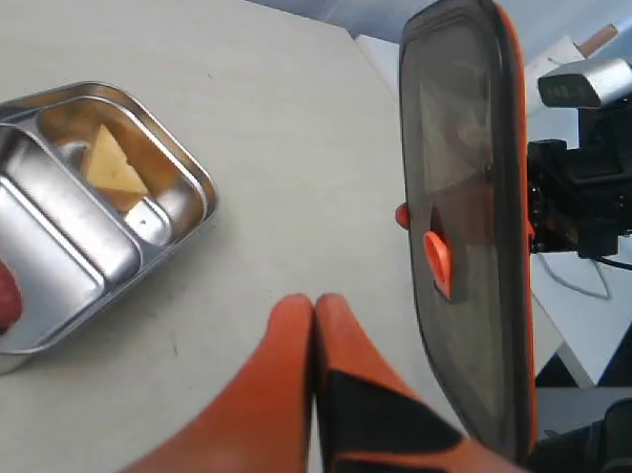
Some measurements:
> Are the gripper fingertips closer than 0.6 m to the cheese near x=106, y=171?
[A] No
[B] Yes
[B]
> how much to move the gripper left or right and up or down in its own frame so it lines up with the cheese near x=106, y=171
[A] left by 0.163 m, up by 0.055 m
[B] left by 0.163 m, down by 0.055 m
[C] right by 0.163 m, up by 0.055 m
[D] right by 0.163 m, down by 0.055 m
[B]
